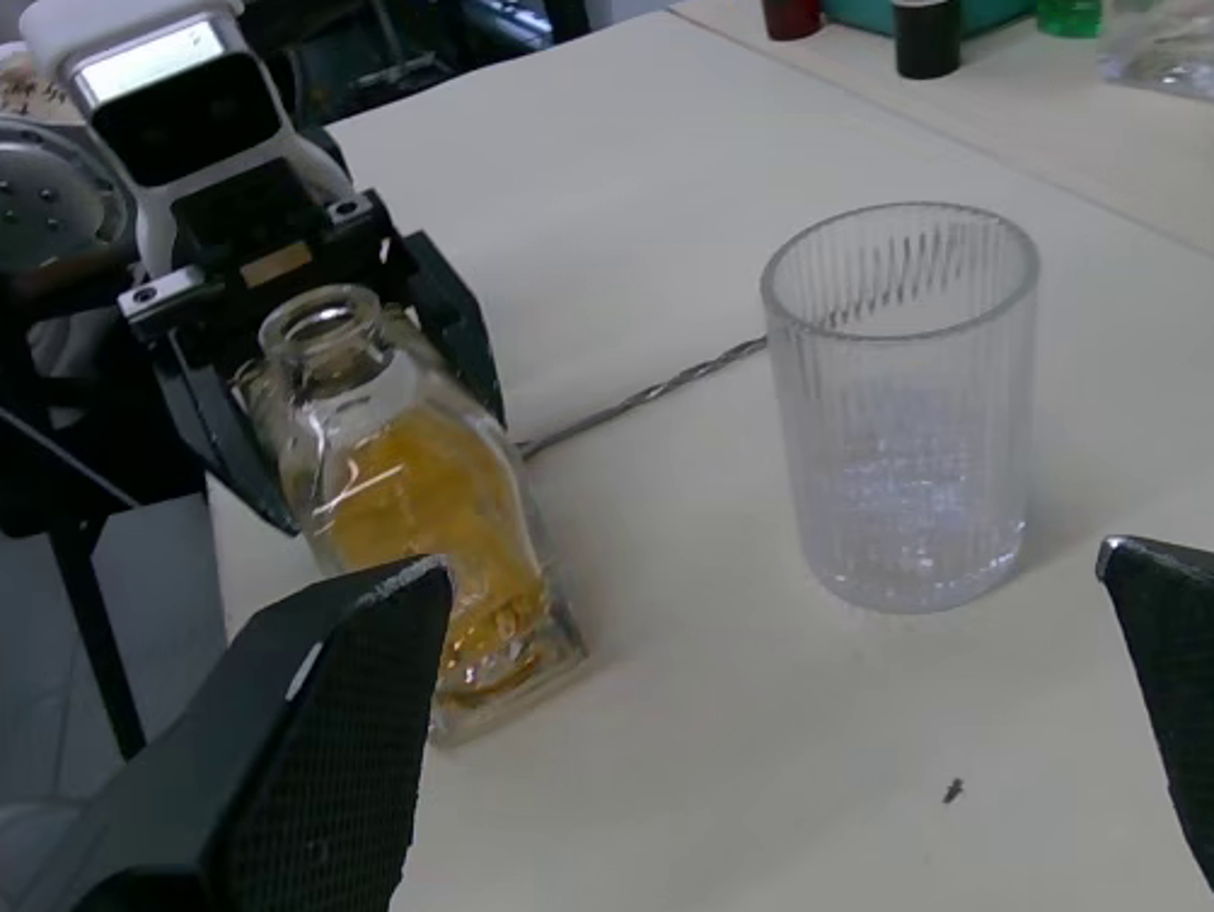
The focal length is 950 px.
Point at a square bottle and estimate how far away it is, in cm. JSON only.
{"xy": [412, 501], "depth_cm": 22.5}
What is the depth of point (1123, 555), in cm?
10.0
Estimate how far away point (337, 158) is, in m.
0.30
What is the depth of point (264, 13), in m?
0.23
